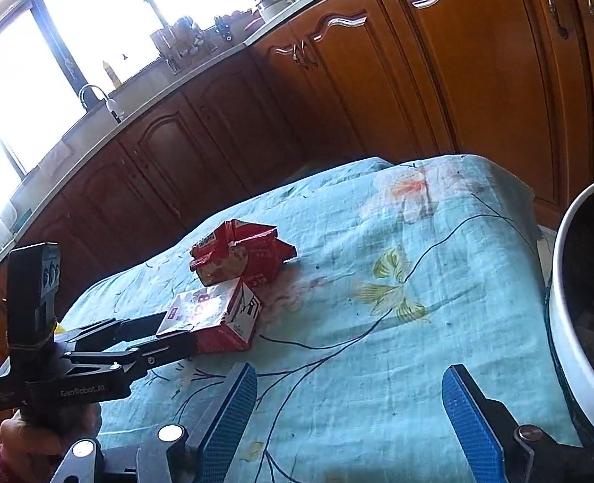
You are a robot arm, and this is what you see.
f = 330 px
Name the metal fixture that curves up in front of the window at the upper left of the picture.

A kitchen faucet

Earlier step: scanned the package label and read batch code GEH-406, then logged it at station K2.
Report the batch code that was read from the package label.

GEH-406

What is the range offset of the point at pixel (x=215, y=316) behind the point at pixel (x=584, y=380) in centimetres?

13.6

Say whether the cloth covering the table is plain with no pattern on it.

No, the cloth has a pattern of flowers and branches.

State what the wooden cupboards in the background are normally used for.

They are normally used for storing kitchen items such as dishes and food.

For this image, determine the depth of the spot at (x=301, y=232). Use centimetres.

29.5

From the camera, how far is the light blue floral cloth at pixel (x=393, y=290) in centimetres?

18.9

